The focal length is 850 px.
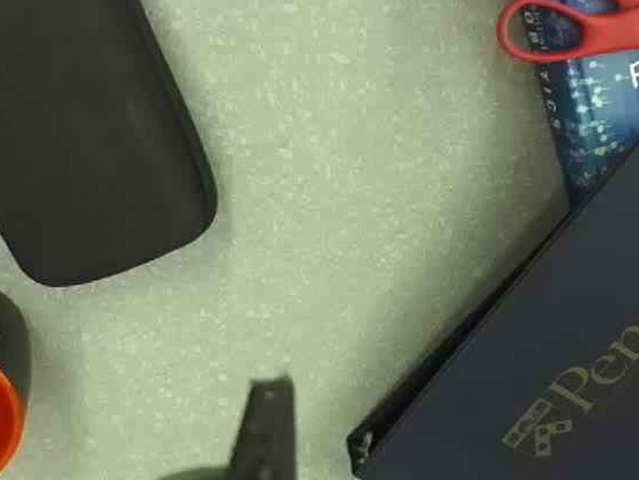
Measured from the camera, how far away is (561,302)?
455 millimetres

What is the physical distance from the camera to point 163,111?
391 mm

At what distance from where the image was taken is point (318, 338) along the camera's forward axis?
50.0 centimetres

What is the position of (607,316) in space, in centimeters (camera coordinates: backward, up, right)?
(-46.1, -4.2, 15.9)

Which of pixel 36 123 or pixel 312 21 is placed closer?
pixel 36 123

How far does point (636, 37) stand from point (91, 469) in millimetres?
388

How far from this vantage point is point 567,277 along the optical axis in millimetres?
451

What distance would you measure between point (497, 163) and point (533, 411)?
0.469 ft

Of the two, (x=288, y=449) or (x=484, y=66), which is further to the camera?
(x=484, y=66)

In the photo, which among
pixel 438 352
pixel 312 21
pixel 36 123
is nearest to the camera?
pixel 36 123

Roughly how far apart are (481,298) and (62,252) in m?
0.242

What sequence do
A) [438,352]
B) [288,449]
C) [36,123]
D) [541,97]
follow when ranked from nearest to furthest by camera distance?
[288,449] < [36,123] < [541,97] < [438,352]

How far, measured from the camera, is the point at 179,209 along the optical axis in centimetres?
40.5

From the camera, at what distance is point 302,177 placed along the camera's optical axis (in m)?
0.464

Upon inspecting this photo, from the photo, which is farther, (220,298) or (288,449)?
(220,298)

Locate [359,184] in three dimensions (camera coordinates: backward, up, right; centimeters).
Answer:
(-47.1, 3.0, 2.3)

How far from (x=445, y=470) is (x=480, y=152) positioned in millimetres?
185

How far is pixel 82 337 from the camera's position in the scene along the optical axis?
1.569 feet

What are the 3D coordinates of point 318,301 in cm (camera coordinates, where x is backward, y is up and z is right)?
(-49.1, -3.6, 0.0)

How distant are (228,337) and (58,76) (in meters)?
0.180

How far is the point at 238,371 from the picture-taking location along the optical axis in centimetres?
50.0

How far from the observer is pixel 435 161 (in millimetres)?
472

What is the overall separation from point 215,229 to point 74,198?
0.300 feet
